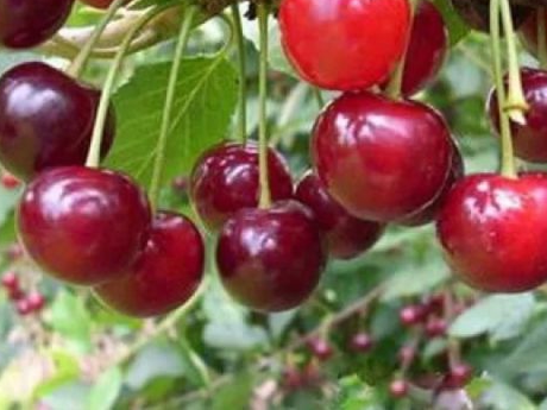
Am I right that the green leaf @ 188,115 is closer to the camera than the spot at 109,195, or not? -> No.
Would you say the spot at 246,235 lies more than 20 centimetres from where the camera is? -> Yes.
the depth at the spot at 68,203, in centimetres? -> Estimated at 31.5 centimetres.
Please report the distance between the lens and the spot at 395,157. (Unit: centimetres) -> Close to 30.3 centimetres.
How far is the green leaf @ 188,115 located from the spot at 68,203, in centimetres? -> About 8.8 centimetres apart.
